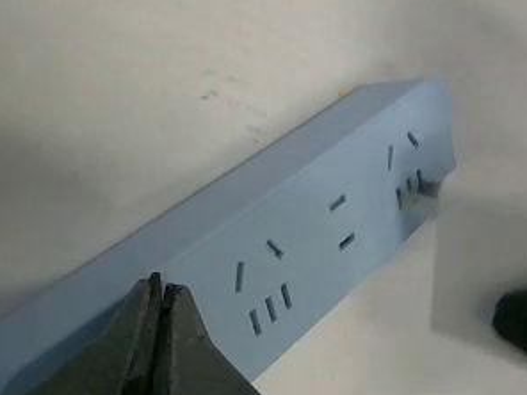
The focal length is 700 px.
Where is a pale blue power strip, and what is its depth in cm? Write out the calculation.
Position in the image: (273, 244)
Edges: (176, 205), (276, 359)
Size in the image = √((276 - 176)² + (359 - 205)²) = 184 px
Actual size ≈ 4.8 cm
Depth = focal length · actual size / size in the image = 700 · 4.8 / 184 = 18.3 cm
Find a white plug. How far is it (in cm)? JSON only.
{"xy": [522, 226], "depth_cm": 18.2}
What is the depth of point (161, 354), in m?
0.104
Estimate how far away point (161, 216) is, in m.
0.187
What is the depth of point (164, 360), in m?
0.100
